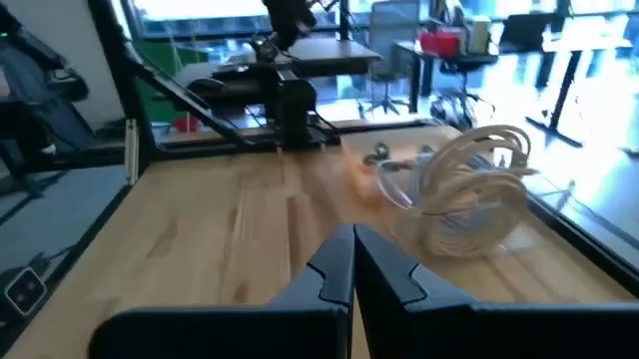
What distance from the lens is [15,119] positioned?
708 millimetres

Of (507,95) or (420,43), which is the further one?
(507,95)

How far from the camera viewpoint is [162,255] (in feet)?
1.606

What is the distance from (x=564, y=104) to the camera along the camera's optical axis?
2.989 metres

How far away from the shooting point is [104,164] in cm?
77.1

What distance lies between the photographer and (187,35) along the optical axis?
131.93 inches

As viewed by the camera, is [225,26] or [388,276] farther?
[225,26]

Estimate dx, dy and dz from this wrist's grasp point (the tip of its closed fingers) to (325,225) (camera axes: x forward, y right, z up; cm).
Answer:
(43.0, -1.0, -5.8)

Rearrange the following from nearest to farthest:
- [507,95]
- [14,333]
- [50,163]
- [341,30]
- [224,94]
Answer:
1. [14,333]
2. [50,163]
3. [224,94]
4. [341,30]
5. [507,95]

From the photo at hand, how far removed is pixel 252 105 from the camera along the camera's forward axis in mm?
1120

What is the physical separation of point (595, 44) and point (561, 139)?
80.9cm

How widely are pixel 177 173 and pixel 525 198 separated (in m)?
0.665

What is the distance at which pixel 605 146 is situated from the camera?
266.5 cm

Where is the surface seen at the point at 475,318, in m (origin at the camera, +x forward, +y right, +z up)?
(0.037, 0.017, -0.016)

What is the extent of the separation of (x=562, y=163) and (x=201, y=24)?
138.73 inches

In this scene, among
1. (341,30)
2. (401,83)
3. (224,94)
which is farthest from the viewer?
(401,83)

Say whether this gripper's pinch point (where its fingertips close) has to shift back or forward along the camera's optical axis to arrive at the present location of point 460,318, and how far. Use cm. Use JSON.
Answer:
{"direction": "back", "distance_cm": 6.9}

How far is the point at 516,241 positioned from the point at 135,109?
0.775 meters

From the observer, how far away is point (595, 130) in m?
2.945

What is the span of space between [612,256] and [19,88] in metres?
1.158

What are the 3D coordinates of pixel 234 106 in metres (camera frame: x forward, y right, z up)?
(1.115, -0.314, 0.253)

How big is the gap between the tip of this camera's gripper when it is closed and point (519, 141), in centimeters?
36.0

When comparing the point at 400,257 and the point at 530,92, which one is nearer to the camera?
the point at 400,257

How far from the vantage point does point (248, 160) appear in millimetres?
766

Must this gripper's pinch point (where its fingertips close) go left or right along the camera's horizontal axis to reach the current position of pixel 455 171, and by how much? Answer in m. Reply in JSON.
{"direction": "right", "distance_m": 0.144}

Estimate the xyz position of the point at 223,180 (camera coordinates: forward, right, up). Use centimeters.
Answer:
(68.4, -21.6, -0.3)

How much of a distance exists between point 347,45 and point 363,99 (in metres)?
2.071
